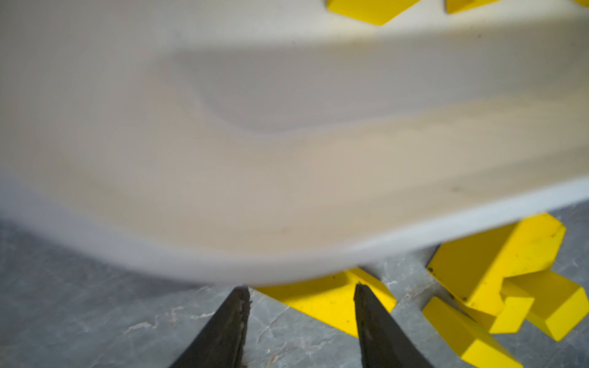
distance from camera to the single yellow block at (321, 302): 0.11 m.
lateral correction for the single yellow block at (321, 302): Right.
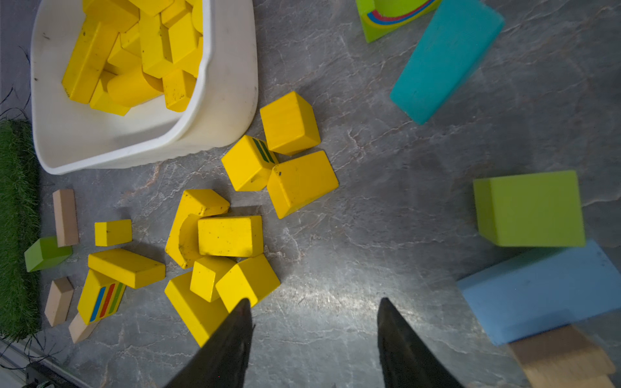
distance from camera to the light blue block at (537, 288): 0.11 m.
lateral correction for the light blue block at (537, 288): Right.
